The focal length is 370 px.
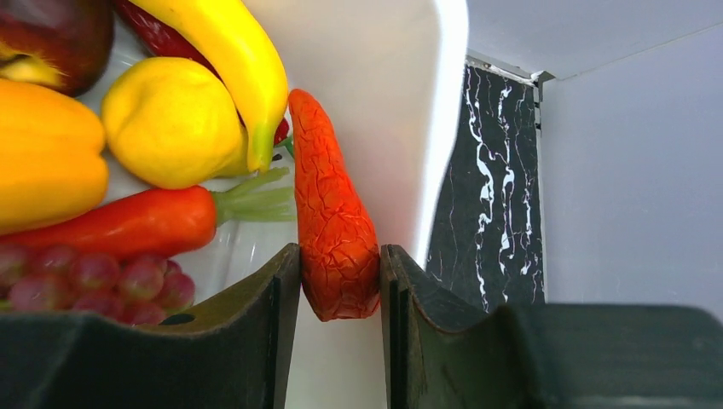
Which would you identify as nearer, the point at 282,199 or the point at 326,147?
the point at 326,147

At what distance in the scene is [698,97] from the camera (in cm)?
37.8

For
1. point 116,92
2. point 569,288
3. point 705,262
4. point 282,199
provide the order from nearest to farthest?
point 116,92 → point 282,199 → point 705,262 → point 569,288

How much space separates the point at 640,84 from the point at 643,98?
0.055 feet

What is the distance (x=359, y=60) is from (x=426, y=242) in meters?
0.118

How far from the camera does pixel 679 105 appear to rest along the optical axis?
0.392 m

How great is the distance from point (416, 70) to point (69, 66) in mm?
164

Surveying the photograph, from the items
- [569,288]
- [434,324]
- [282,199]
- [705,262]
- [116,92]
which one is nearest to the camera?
[434,324]

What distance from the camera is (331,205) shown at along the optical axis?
0.500 ft

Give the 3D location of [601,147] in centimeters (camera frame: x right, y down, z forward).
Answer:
(29.7, -7.5, 45.5)

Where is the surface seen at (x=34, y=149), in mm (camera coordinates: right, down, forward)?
(-137, -25, 153)

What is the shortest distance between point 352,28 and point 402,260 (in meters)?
0.145

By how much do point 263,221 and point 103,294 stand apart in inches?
3.94

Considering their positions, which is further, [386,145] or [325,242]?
[386,145]

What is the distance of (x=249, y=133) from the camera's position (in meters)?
0.215

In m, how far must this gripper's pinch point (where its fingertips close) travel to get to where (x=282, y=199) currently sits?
0.099

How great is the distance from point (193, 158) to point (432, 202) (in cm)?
12.2

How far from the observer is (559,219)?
0.493 m

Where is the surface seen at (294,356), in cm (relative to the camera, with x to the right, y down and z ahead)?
(-3.9, 8.6, 21.3)

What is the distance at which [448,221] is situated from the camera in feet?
1.218

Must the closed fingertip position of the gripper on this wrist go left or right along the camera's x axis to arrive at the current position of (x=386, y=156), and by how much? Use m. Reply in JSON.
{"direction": "right", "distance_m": 0.021}

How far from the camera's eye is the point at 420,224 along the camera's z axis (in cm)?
16.0

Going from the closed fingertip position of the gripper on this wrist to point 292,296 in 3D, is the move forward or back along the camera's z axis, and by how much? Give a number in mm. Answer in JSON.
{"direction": "back", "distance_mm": 29}

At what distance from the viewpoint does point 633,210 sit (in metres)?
0.422

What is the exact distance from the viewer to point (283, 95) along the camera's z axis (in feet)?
0.732

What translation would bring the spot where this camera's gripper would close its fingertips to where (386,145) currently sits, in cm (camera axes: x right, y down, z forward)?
(2.1, -4.9, 4.0)

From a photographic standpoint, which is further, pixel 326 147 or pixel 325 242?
pixel 326 147
